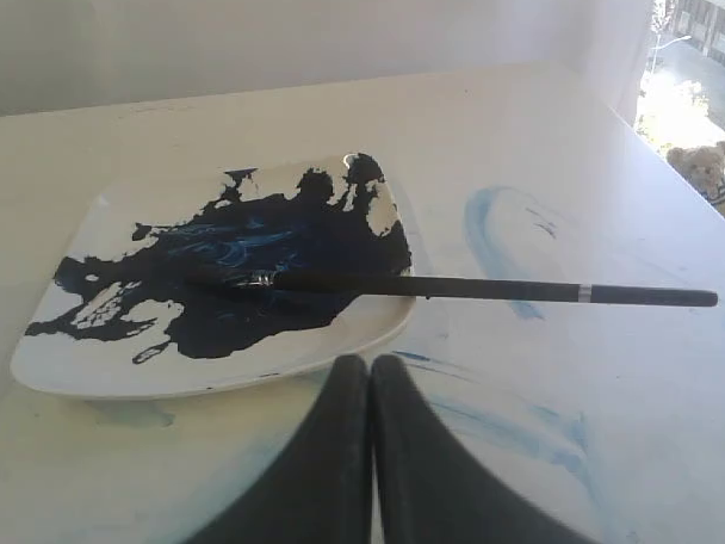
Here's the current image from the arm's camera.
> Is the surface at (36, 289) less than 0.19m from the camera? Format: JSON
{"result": false}
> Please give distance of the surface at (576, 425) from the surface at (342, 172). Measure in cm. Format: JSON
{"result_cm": 27.3}
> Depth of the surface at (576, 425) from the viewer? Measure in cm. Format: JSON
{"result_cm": 29.7}
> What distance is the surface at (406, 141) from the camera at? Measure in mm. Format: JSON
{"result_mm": 564}
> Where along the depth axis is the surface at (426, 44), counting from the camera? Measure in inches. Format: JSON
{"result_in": 29.6}
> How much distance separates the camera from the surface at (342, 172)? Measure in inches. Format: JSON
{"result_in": 19.0}
